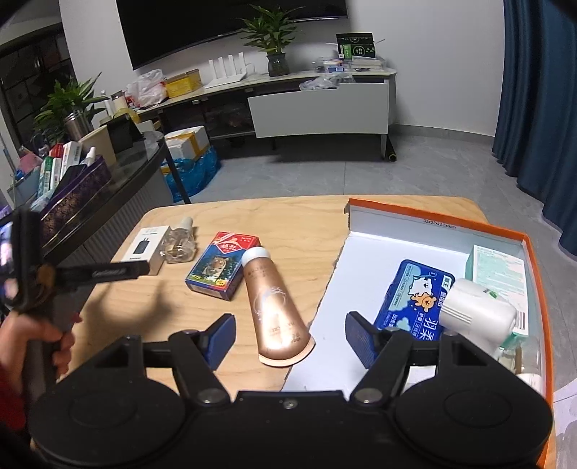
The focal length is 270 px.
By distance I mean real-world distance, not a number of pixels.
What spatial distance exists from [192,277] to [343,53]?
1414mm

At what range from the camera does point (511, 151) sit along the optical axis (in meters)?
0.985

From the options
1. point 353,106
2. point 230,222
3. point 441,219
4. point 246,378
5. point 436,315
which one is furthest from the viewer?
point 353,106

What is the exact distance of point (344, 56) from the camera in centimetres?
112.0

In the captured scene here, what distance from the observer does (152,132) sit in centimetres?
72.6

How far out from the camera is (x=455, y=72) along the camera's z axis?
1.056m

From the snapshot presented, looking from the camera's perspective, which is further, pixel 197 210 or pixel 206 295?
pixel 197 210

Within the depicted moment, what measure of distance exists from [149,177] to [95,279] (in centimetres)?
37.7

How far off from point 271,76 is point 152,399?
4.769 ft

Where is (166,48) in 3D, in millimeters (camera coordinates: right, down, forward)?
(-788, -1303, 1190)

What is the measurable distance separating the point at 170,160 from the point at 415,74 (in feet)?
4.528

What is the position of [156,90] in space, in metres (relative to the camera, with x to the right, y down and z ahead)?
(-0.790, -0.963, 1.219)

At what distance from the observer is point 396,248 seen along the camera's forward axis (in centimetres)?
30.2

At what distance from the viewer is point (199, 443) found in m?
0.040

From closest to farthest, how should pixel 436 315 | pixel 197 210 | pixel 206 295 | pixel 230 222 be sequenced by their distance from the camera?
pixel 436 315, pixel 206 295, pixel 230 222, pixel 197 210

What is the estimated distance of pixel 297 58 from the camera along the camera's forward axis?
1246mm

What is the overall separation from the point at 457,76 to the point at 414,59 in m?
0.283

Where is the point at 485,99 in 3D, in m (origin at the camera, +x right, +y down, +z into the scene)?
(1.180, -0.935, 1.099)

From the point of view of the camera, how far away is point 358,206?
0.306 metres

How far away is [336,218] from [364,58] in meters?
1.218

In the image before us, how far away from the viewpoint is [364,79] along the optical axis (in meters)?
0.969

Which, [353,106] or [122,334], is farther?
[353,106]

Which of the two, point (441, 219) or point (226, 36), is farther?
point (226, 36)
